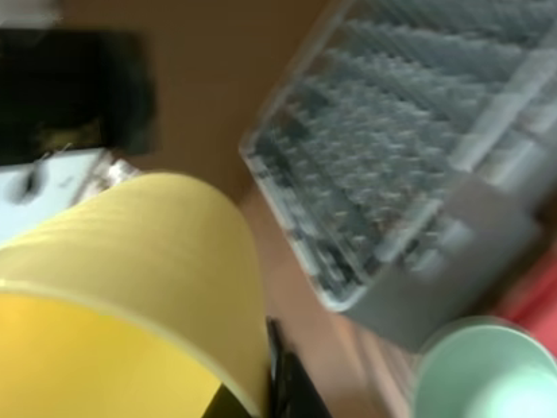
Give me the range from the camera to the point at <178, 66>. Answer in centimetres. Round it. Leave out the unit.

85

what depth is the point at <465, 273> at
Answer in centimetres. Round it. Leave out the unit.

39

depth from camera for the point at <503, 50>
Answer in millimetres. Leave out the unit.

458

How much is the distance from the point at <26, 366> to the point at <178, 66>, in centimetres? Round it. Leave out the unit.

82

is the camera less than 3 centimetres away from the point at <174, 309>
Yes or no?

no

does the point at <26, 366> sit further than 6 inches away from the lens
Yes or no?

no

